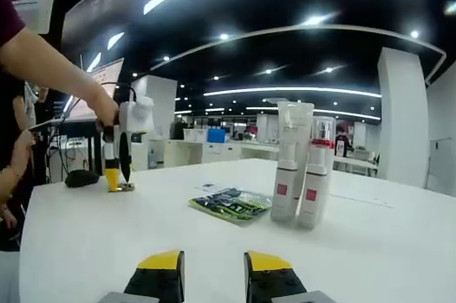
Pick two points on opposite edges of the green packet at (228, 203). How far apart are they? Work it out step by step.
Actual size ≈ 12.8 cm
Edges: (199, 197), (265, 212)
Apparent size = √((265 - 199)² + (212 - 197)²) = 68 px
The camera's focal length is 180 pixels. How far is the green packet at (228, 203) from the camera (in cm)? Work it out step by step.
Distance = focal length · actual size / apparent size = 180 · 12.8 / 68 = 33.9 cm
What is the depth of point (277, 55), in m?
3.109
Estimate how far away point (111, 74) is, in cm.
56.1
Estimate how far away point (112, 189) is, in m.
0.351
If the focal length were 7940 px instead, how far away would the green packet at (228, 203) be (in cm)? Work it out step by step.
Distance = focal length · actual size / apparent size = 7940 · 12.8 / 68 = 1494.6 cm
